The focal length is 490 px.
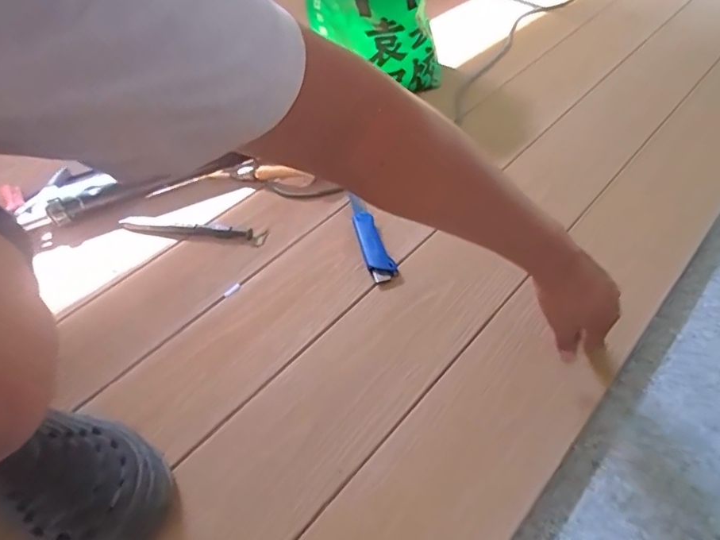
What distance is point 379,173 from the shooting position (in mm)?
338

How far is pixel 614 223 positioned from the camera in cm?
126.9

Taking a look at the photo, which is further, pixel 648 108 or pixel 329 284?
pixel 648 108

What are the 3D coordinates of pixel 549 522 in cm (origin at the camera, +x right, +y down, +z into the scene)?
(18.0, 24.0, 46.4)

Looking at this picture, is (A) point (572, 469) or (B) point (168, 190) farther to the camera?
(B) point (168, 190)

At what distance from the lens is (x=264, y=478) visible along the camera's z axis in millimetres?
501

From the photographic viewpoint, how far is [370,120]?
321mm

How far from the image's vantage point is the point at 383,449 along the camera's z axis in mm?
526

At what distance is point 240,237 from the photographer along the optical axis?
0.74 m

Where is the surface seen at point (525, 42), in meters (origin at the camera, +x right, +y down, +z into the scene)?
(0.394, -0.541, 1.159)

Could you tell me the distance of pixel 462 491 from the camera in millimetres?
493

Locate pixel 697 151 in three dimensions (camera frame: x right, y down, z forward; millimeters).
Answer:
(763, -269, 1102)

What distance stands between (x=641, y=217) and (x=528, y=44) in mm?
521

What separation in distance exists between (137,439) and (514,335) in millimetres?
430

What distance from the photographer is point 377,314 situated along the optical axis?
63.2cm

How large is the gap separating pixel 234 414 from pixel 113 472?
0.13 metres

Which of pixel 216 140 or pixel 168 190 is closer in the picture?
pixel 216 140

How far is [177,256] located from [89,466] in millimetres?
335

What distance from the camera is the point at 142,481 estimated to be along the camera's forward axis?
0.47 meters

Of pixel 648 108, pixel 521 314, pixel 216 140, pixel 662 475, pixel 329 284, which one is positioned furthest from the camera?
pixel 648 108

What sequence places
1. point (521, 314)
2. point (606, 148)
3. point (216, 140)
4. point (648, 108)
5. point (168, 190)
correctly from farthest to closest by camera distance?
point (606, 148)
point (648, 108)
point (168, 190)
point (521, 314)
point (216, 140)

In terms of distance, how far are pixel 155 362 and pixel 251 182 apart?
0.36 m

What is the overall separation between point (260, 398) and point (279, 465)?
80 mm
